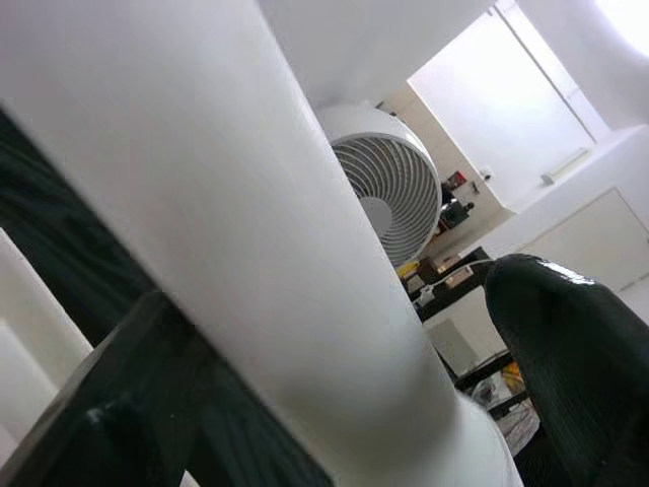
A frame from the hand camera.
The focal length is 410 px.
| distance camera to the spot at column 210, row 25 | 2.3 inches |
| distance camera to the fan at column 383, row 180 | 25.4 inches |
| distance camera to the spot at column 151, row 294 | 2.8 inches |
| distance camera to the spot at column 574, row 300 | 2.7 inches |
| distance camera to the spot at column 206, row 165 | 2.3 inches |
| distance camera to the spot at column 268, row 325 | 2.6 inches |
